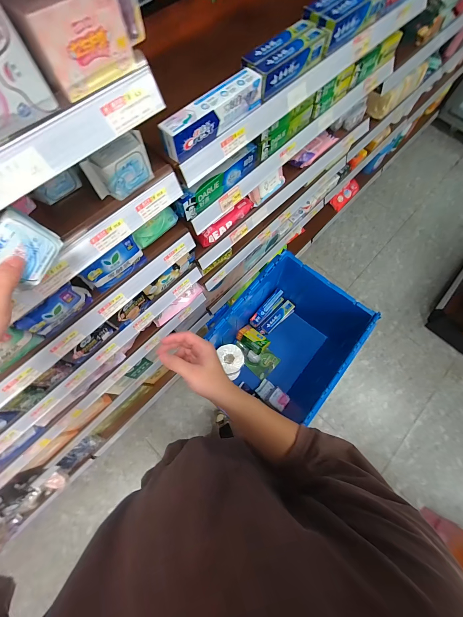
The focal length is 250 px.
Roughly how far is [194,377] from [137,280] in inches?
12.16

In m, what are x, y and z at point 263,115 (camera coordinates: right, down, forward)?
(0.065, -0.396, 0.516)

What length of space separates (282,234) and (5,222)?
1216mm

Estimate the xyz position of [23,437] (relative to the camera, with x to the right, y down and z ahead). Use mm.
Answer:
(-653, 405, 787)

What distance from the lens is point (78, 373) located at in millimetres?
687

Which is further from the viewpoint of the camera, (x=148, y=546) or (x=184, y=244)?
(x=184, y=244)

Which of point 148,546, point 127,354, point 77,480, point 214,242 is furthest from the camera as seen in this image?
point 77,480

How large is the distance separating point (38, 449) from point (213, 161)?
40.16 inches

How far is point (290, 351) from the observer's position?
47.51 inches

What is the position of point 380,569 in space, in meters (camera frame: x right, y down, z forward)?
(0.121, 0.212, 0.204)

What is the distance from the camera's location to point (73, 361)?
25.81 inches

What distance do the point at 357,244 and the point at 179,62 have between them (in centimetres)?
189.5

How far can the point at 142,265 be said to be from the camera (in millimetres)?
581

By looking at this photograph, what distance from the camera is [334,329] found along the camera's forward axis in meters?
1.080

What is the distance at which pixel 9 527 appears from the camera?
4.066ft

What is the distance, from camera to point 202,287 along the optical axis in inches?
37.79

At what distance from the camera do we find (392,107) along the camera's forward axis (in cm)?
124.2

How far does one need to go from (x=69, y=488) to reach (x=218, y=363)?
1.690 m

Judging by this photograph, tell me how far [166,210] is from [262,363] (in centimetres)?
84.7

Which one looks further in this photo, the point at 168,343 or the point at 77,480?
the point at 77,480

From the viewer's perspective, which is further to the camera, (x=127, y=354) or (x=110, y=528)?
(x=127, y=354)

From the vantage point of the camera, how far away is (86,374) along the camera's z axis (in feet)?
2.317

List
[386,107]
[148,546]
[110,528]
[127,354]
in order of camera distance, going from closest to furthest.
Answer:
[148,546]
[110,528]
[127,354]
[386,107]
